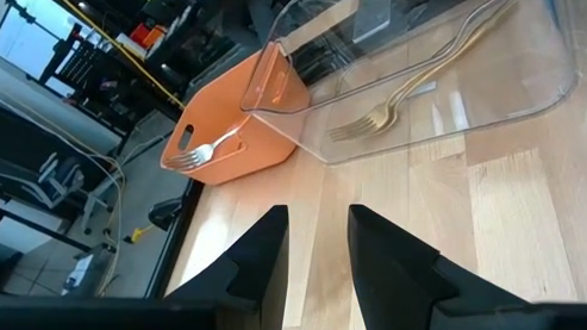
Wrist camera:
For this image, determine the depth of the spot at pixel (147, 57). 214.3 cm
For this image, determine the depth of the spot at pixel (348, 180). 36.4 cm
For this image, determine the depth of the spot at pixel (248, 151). 44.0 cm
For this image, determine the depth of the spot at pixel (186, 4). 203.3 cm
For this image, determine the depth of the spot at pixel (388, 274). 7.6 cm
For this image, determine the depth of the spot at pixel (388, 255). 7.6 cm
